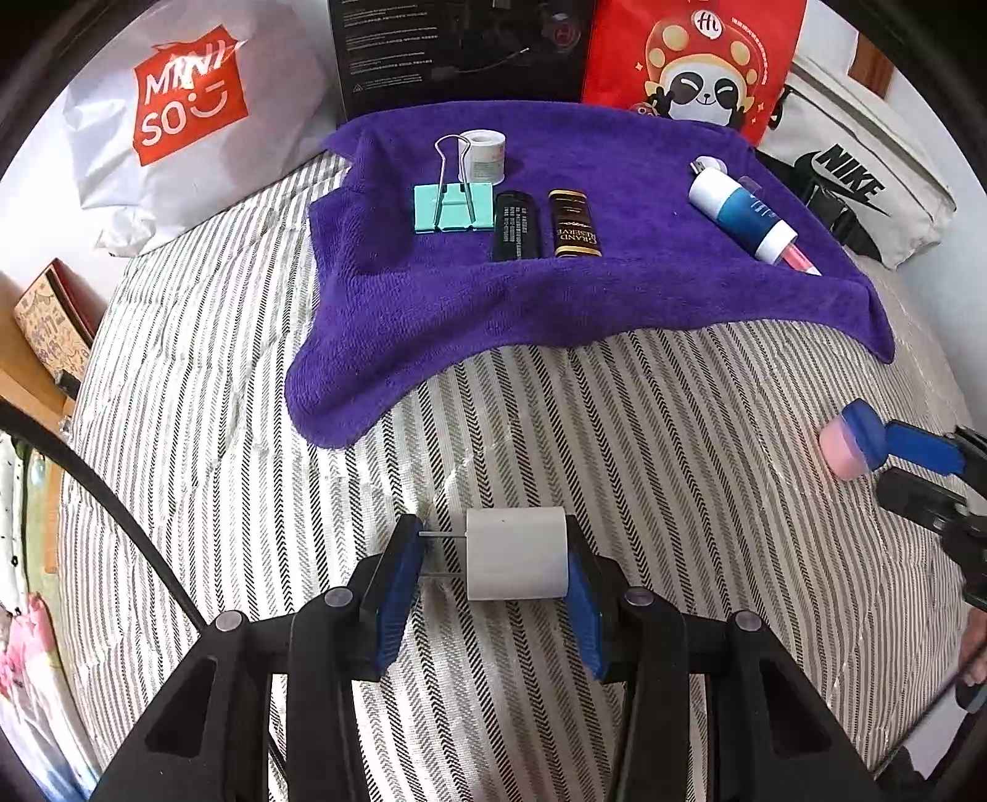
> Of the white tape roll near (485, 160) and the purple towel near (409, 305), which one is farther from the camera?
The farther one is the white tape roll.
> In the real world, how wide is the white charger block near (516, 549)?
Best guess: 3 cm.
